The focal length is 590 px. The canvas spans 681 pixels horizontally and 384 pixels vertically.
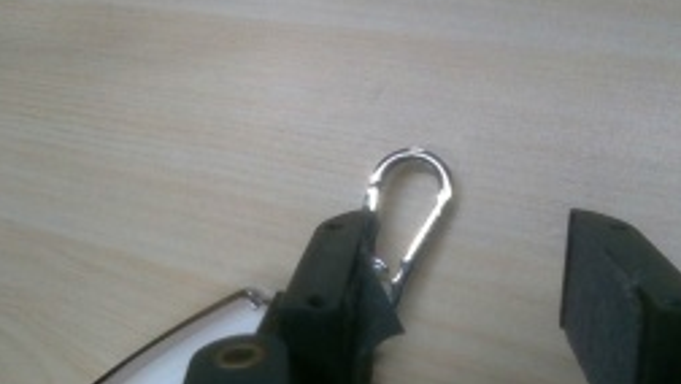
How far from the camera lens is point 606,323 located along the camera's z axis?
81 millimetres

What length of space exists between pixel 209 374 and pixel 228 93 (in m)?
0.131

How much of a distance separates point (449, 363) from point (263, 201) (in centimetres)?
7.1

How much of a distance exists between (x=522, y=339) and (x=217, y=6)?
139 mm

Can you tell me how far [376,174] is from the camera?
161 mm

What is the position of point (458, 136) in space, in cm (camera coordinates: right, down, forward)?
(3.2, -1.5, 15.6)

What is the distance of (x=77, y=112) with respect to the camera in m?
0.213

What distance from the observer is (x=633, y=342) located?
70mm

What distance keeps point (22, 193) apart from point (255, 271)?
3.81 inches

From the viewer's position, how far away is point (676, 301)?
68 millimetres

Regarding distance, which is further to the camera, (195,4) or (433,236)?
(195,4)

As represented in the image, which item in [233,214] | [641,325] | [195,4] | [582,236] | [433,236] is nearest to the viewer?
[641,325]

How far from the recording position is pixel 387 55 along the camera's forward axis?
0.169 metres

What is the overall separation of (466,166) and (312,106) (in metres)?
0.050

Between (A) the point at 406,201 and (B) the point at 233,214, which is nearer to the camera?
(A) the point at 406,201

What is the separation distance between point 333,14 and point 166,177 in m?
0.073

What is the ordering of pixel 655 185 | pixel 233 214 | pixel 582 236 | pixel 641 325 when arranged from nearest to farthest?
pixel 641 325 → pixel 582 236 → pixel 655 185 → pixel 233 214

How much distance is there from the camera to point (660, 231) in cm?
13.1

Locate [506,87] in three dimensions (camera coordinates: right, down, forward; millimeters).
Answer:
(44, -28, 152)

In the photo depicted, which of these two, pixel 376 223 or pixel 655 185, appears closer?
pixel 655 185

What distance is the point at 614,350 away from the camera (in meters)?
0.077

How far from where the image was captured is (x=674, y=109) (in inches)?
5.27

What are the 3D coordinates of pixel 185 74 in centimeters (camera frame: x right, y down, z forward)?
(-4.9, -3.7, 19.7)
